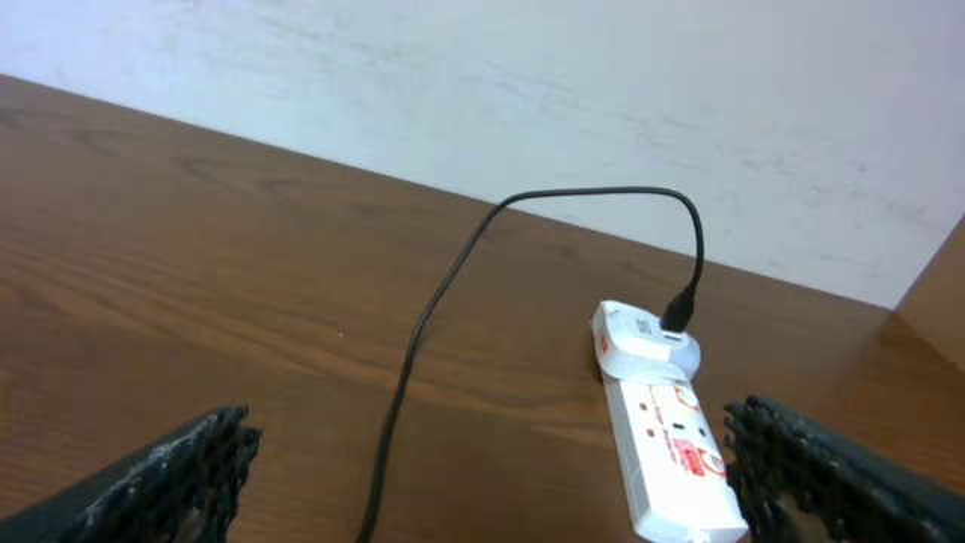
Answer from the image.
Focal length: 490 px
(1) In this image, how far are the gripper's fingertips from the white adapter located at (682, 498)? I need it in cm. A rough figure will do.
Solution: approx. 23 cm
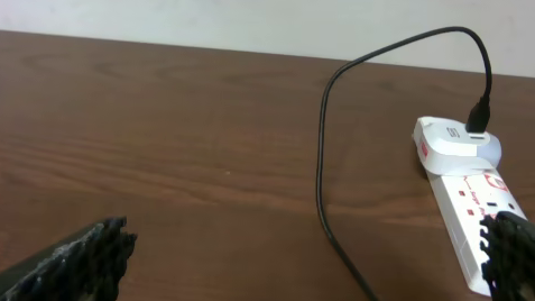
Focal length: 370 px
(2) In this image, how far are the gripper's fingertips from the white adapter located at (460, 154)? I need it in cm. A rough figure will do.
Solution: approx. 27 cm
